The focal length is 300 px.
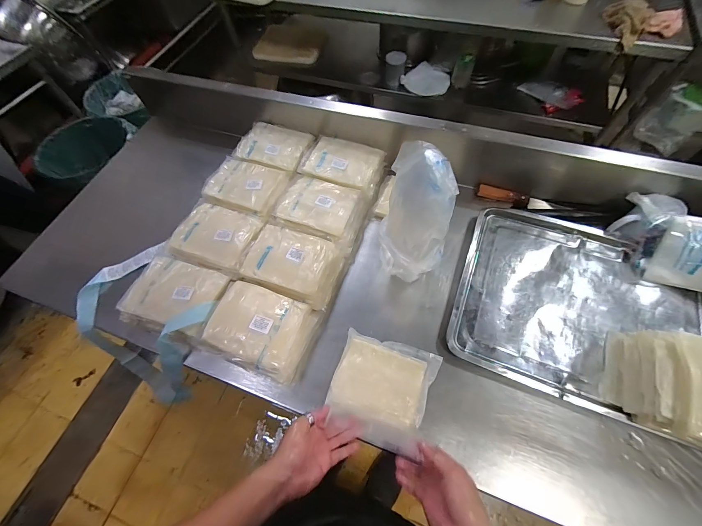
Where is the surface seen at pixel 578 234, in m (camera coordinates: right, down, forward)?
(0.545, -0.069, 0.717)

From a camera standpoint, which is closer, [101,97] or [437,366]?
[437,366]

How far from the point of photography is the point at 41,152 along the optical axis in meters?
1.653

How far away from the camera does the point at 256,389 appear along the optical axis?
0.609m

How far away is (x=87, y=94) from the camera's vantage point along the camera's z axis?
6.361ft

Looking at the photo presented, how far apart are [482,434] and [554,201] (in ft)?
1.930

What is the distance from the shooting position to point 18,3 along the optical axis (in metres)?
1.698

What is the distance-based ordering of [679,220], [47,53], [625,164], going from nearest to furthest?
[679,220] < [625,164] < [47,53]

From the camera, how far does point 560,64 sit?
1.736 metres

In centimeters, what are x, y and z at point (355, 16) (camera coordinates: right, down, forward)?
(2.5, -144.5, 174.7)

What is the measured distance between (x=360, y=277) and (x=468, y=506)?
0.451 m

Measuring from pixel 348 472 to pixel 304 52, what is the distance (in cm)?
244.0

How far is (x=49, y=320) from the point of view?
1.738m

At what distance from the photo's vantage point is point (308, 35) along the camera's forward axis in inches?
79.76

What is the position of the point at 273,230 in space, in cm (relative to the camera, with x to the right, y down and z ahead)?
(-18.2, -7.6, 69.8)

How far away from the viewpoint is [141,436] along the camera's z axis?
57.77 inches

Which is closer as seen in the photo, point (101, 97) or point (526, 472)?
point (526, 472)

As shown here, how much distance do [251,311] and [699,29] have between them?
1.845 m

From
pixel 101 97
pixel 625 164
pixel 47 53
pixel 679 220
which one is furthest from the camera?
pixel 101 97

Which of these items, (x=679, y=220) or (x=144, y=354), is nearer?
(x=679, y=220)

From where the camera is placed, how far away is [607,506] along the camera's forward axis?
49.0cm

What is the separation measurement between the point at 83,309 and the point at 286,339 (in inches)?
22.21

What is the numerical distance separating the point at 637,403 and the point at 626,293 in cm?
24.7
